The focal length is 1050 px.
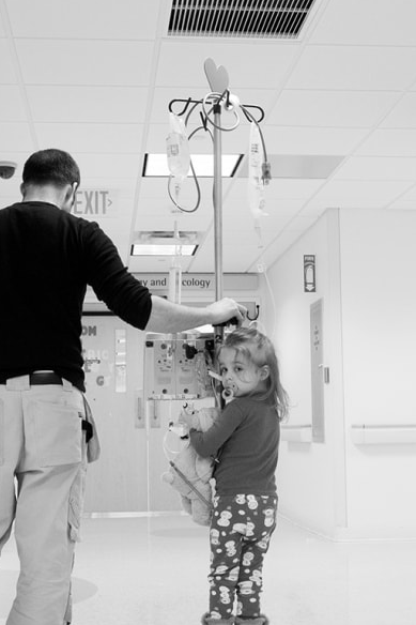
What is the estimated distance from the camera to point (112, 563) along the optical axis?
6.61m

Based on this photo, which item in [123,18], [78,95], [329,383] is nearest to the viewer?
[123,18]

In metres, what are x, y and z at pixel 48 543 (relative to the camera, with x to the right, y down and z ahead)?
(-0.42, 0.61, 2.77)

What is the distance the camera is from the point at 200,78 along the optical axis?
5159 mm

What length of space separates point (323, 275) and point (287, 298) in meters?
1.72

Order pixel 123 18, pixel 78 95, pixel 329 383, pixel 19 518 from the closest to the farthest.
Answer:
pixel 19 518, pixel 123 18, pixel 78 95, pixel 329 383

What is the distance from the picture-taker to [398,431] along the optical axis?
7980mm

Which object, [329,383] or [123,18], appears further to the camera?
[329,383]

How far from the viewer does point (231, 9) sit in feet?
14.2

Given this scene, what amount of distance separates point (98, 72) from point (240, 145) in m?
1.55

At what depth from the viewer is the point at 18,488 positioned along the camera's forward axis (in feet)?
9.38

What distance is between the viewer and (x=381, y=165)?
6812 millimetres

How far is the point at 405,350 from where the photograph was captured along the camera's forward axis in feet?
26.8

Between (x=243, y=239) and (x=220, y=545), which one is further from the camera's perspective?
(x=243, y=239)

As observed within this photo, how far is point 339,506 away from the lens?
7.96 m

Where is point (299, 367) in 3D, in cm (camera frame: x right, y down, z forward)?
(84, 50, 954)

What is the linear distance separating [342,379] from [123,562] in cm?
237

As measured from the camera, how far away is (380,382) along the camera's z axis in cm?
810

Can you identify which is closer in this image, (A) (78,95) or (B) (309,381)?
(A) (78,95)

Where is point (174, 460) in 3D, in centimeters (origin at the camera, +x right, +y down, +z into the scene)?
(-10, 44, 313)

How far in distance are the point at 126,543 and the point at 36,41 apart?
14.5 feet

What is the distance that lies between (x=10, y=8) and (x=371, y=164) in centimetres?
316

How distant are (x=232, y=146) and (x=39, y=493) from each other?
156 inches
